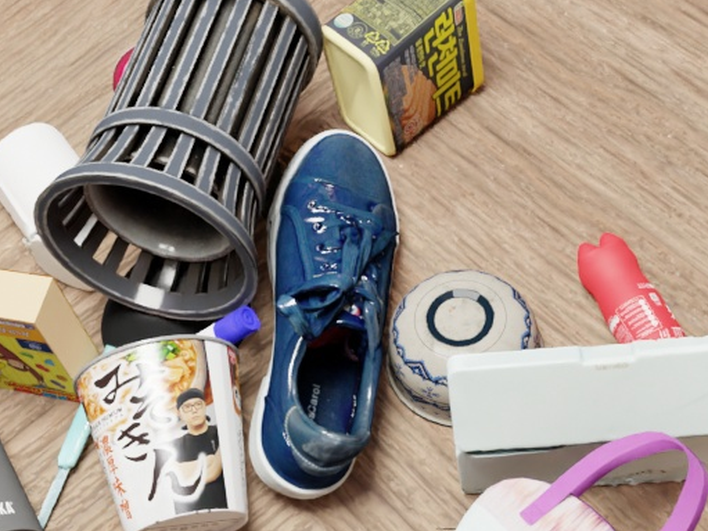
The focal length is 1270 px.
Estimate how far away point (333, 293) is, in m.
0.849
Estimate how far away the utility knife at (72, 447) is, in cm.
97.1
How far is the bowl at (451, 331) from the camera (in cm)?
91.6
